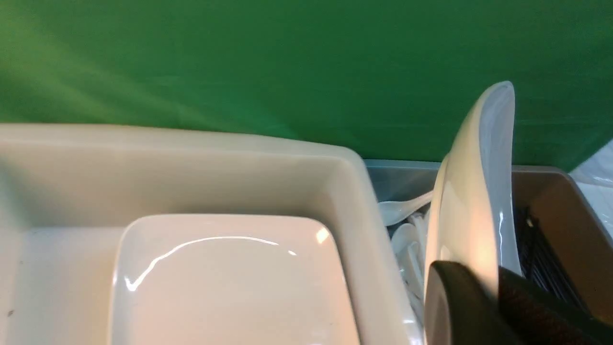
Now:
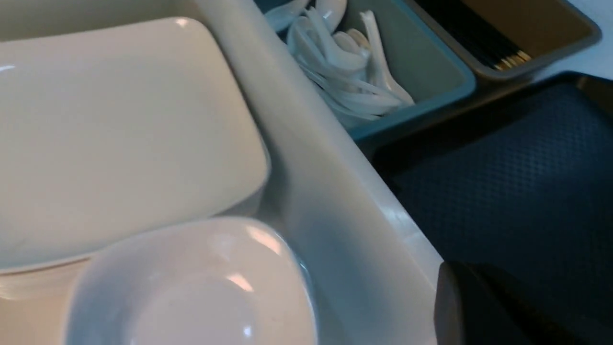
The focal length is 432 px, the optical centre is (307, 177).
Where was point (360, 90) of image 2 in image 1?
hidden
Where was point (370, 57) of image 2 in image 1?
hidden
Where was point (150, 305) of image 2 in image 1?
out of view
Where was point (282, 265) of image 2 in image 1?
out of view
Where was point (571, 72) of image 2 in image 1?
out of view
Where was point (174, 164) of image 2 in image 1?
out of view
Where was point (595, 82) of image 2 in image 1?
out of view
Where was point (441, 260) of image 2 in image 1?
on the gripper
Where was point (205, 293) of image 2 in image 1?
out of view
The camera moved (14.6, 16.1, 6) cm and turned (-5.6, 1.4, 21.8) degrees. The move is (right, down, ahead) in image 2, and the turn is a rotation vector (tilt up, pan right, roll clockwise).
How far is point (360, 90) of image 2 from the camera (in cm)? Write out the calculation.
Match in image 1: hidden, so can't triangulate
Depth by eye ≈ 51.7 cm
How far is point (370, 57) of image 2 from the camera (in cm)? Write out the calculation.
Match in image 1: hidden, so can't triangulate
Depth by eye ≈ 54.4 cm
